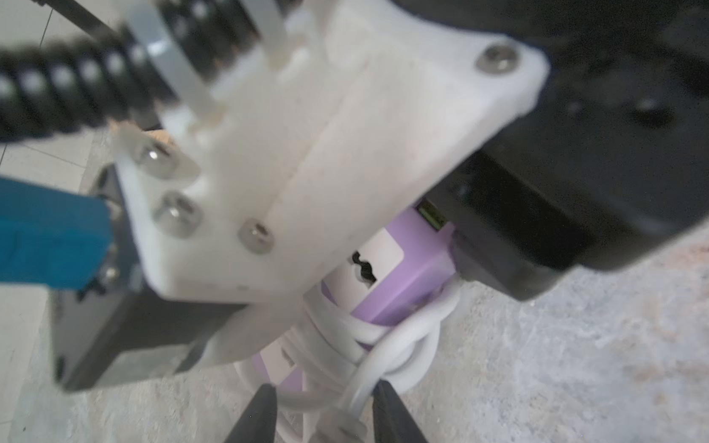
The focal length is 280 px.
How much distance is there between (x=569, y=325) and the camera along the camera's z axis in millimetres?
124

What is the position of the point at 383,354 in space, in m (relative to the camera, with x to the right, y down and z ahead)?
(0.009, 0.043, 0.097)

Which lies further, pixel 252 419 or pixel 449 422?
pixel 449 422

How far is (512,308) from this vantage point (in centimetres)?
13.3

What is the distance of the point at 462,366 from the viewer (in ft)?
0.44

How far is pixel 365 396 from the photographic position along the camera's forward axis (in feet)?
0.32

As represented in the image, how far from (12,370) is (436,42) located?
55.5cm

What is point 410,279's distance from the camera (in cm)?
9.9

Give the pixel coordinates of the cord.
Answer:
[414,333]

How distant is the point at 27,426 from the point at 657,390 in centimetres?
51.9

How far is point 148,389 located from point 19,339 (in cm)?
28.6

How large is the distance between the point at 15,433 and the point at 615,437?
53.5 centimetres

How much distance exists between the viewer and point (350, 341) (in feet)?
0.33

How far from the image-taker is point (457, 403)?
131 mm

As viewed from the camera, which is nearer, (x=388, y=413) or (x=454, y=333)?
(x=388, y=413)

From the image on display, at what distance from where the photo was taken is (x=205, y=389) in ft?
0.61

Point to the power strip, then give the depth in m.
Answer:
[411, 272], 0.099 m

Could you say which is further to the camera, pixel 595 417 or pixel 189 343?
pixel 595 417

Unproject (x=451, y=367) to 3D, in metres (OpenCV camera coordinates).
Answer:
(0.044, 0.064, 0.136)
